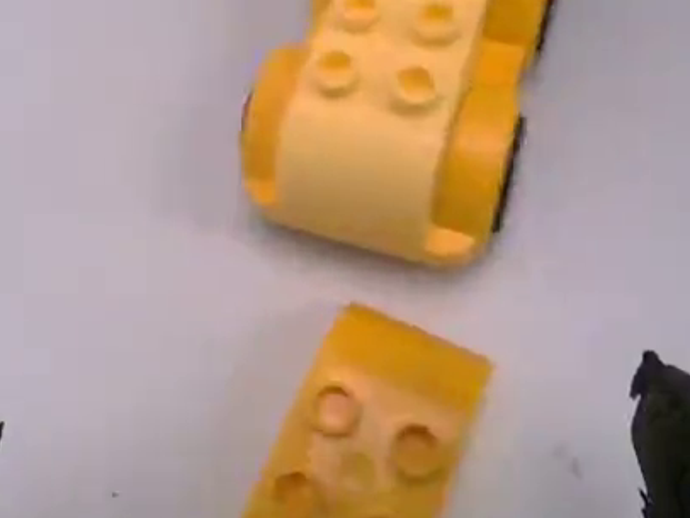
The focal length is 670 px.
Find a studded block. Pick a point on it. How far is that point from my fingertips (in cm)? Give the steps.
Where the fingertips would meet: at (313, 405), depth ~ 9.5 cm
Studded block: at (359, 454), depth ~ 12.1 cm
Forward = object depth - fingertip depth = 12.1 - 9.5 = 2.6 cm
Right of the fingertips ~ 0.9 cm
Down from the fingertips ~ 1.9 cm
Total distance = sqrt(forward**2 + right**2 + down**2) = sqrt(2.6**2 + 0.9**2 + 1.9**2) = 3.3 cm
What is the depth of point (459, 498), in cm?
13.3
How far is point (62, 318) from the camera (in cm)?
16.2
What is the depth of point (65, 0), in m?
0.208
